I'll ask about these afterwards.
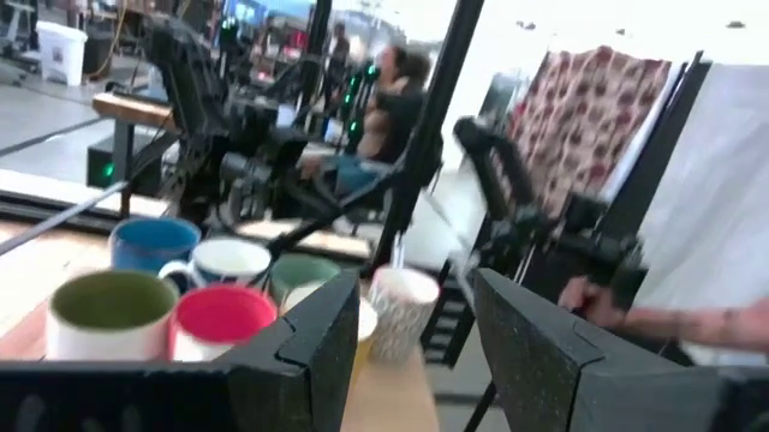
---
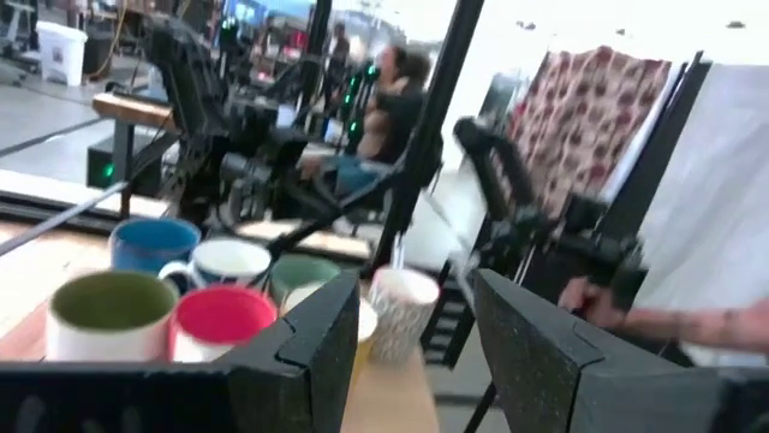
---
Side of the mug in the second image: left.
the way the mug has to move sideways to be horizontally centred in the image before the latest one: right.
